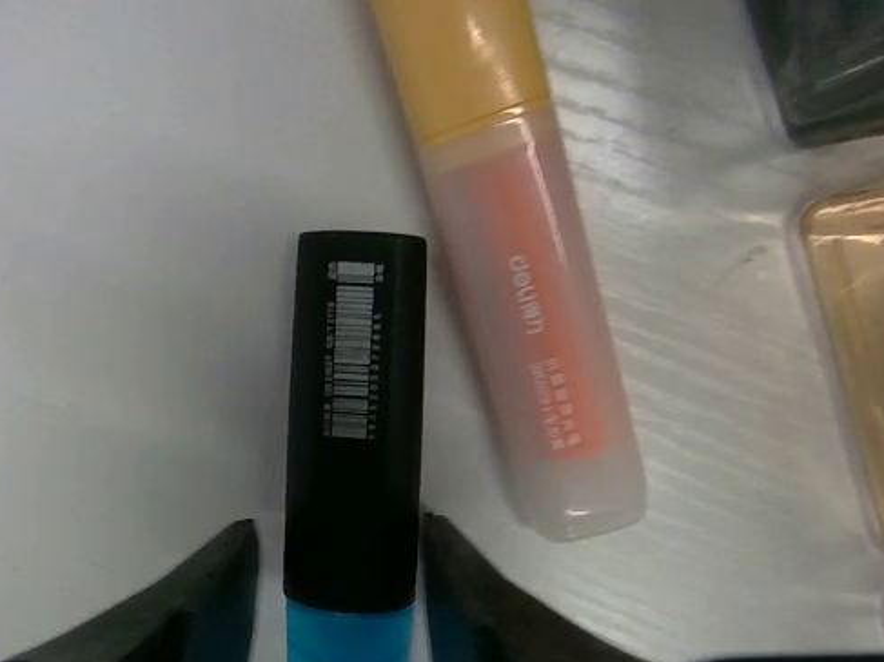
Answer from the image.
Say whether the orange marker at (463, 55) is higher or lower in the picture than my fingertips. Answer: higher
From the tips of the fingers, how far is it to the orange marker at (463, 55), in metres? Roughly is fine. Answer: 0.09
